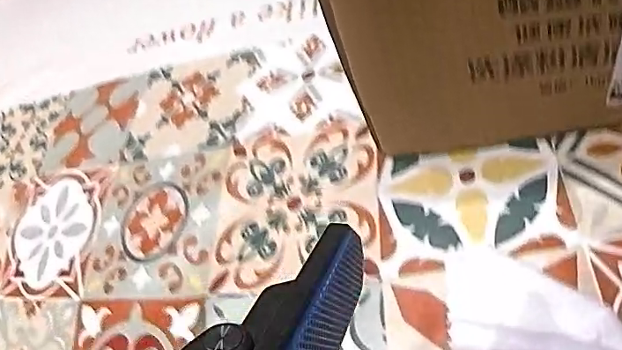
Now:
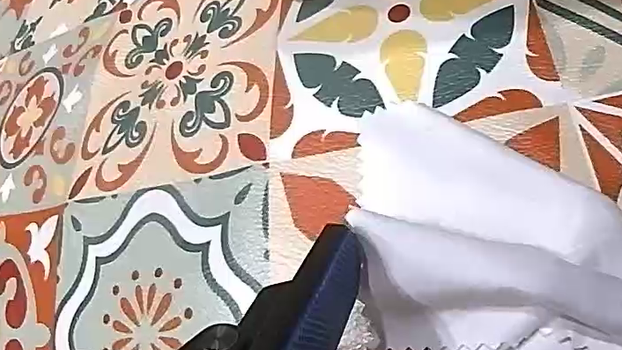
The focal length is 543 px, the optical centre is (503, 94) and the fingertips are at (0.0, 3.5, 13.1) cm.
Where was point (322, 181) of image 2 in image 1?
[421, 292]
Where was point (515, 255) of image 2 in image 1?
[550, 339]
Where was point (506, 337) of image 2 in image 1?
out of view
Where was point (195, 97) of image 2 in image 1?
[315, 226]
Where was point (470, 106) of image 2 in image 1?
[519, 245]
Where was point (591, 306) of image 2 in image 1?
out of view
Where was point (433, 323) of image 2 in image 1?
out of view
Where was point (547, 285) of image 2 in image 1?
out of view
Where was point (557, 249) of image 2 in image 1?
[576, 335]
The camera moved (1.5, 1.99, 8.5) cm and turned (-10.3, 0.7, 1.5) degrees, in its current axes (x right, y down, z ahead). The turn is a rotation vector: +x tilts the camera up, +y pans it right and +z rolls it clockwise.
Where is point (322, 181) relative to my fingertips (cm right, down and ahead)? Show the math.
In image 1: (421, 292)
Lens distortion: small
Without the rotation = (421, 292) rotated by (10.3, -0.7, -1.5) degrees = (422, 189)
Shift in x = 422 - 322 = 100 px
Pixels from centre = 422 - 503 = -81 px
Depth = (focal length * move right - pixels from centre * move ahead) / shift = (543 * 1.5 - (-81) * 8.5) / 100 = (814.5 - (-688.5)) / 100 = 1503 / 100 = 15.0 cm
Right of the camera ~ -5.3 cm
Down from the camera ~ 2.5 cm
From the fingertips = (right, down, depth) - fingertips = (-5.3, 2.5, 15.0) - (0.0, 3.5, 13.1) = (-5.3, -1.0, 1.9) cm
Between the fingers? no
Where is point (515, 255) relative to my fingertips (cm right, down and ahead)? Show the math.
In image 1: (550, 339)
Lens distortion: too large to triangulate
Depth by eye ~ 11.4 cm
Right of the camera = (x - centre x) * depth / focal length = (515 - 503) * 11.4 / 543 = 0.3 cm
Down from the camera = (y - centre y) * depth / focal length = (255 - 94) * 11.4 / 543 = 3.4 cm
From the fingertips = (right, down, depth) - fingertips = (0.3, 3.4, 11.4) - (0.0, 3.5, 13.1) = (0.3, -0.1, -1.7) cm
Between the fingers? yes
